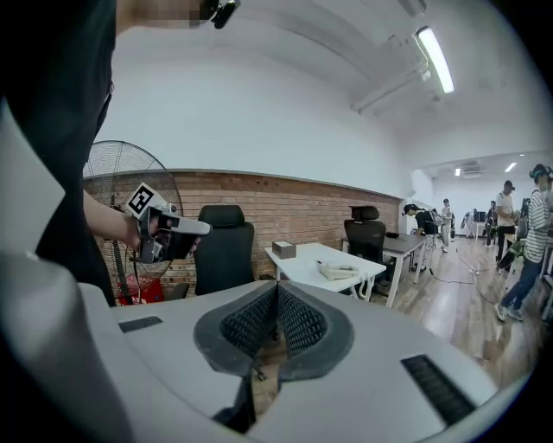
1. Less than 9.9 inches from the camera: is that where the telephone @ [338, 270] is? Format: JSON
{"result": false}
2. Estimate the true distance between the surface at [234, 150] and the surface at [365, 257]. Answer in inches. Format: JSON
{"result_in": 66.9}
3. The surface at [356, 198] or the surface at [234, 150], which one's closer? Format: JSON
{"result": "surface at [234, 150]"}
